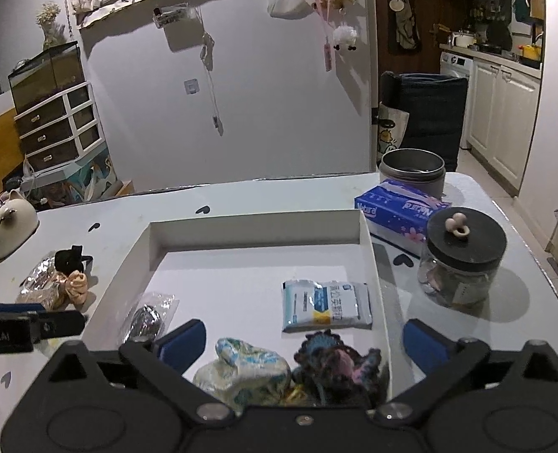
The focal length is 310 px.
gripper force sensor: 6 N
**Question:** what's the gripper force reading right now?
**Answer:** 6 N

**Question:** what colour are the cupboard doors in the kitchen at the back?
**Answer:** the cupboard doors are white.

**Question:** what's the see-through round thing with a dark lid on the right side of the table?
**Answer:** a jar

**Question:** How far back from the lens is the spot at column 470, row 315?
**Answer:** 30.1 cm.

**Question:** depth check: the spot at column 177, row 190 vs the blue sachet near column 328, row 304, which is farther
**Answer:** The spot at column 177, row 190.

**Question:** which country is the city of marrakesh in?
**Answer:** marrakesh is in morocco.

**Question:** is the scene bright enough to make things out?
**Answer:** yes, it's well lit

